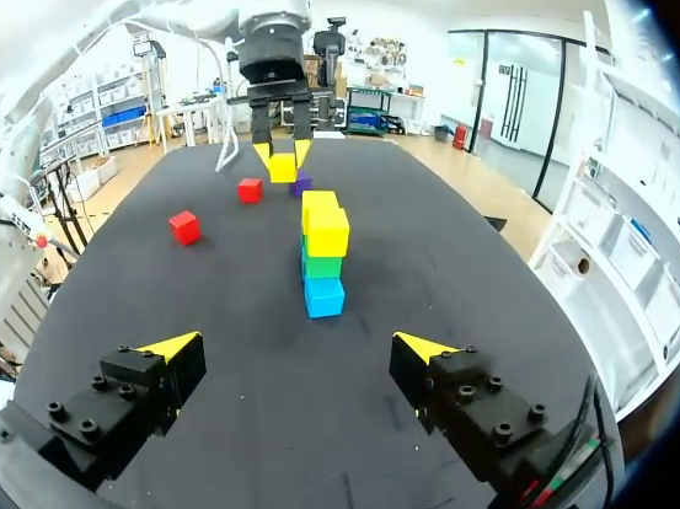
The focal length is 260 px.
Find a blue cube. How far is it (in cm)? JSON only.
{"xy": [325, 294], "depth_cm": 21.9}
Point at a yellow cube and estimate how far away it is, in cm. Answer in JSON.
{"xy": [327, 230], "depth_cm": 19.5}
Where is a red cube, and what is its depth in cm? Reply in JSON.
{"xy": [185, 226], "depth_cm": 30.1}
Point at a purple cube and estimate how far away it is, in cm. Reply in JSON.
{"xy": [294, 189], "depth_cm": 41.3}
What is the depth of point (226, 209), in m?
0.382
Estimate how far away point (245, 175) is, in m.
0.487
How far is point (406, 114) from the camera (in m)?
4.229
